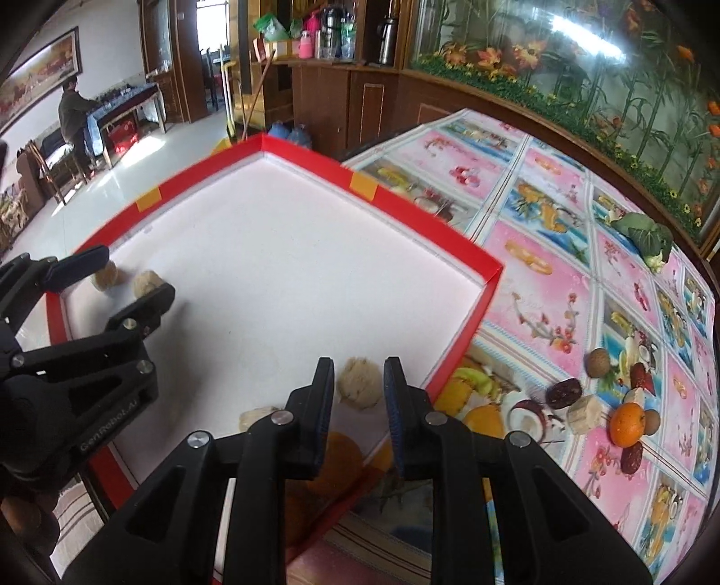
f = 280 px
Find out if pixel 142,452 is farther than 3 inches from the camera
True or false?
True.

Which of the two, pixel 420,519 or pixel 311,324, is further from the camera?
Pixel 311,324.

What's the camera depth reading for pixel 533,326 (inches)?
7.0 inches.

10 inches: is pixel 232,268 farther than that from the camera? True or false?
False.

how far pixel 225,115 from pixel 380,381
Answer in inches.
140.6 inches.

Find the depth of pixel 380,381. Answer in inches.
5.5 inches.

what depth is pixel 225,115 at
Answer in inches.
98.1 inches.

